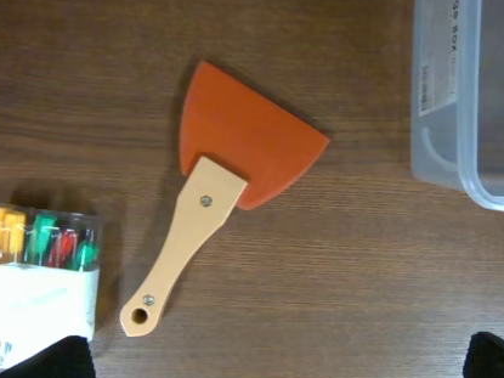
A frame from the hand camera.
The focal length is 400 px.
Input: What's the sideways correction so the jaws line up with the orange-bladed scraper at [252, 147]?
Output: left 1.9 cm
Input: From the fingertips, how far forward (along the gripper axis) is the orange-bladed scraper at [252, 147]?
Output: 17.9 cm
